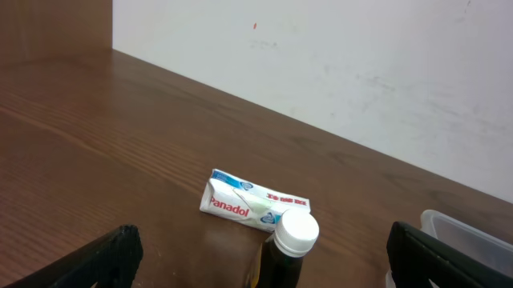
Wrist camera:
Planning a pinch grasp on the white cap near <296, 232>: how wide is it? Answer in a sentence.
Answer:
I'd estimate 1.1 in.
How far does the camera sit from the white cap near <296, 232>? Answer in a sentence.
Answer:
It's roughly 7.2 in from the lens.
